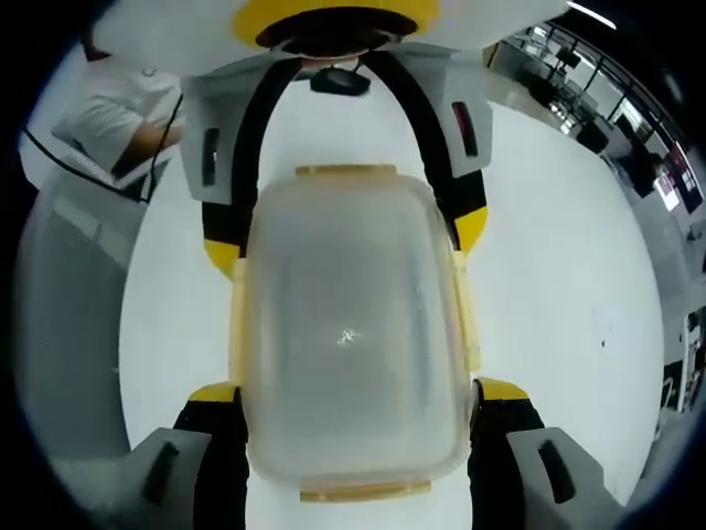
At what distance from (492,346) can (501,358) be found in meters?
0.01

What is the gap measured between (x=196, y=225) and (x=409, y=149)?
249 mm

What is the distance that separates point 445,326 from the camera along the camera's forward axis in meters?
0.15

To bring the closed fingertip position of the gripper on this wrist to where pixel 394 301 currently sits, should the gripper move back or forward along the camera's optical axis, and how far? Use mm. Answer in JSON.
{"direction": "forward", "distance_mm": 32}

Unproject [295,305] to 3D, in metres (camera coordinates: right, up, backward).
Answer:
(-0.042, -0.022, -0.156)

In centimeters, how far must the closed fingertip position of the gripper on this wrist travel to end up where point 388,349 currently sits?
2.3

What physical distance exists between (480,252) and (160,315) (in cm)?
31.0

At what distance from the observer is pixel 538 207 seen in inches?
9.15

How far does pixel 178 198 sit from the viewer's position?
0.678 feet

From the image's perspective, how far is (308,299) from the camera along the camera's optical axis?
0.16 m

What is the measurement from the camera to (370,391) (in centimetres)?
13.7

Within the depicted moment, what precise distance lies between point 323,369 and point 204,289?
12.4cm

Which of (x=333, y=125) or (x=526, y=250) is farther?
(x=333, y=125)

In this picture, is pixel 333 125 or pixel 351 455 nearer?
pixel 351 455

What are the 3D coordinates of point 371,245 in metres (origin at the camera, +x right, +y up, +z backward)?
(0.012, 0.020, -0.174)

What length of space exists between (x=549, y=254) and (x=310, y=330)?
273mm

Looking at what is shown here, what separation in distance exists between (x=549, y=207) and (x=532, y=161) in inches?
3.83

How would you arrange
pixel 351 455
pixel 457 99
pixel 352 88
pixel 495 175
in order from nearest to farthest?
pixel 457 99 < pixel 351 455 < pixel 495 175 < pixel 352 88

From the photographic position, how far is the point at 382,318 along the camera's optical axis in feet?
0.51

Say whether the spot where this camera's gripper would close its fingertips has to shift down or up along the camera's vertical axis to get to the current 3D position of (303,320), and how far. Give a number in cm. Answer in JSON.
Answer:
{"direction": "up", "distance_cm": 2.3}

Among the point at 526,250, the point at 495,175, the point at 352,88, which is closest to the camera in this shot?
the point at 526,250

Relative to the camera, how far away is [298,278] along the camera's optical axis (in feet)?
0.53

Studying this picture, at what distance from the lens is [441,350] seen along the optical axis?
0.15 meters

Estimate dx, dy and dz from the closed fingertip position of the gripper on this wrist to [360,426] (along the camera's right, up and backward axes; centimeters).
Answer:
(-0.8, -4.5, 0.0)

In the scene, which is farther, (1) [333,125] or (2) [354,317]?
(1) [333,125]

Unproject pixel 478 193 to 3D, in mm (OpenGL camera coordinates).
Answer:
(58, 37, -95)

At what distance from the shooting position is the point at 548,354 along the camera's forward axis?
0.544 feet
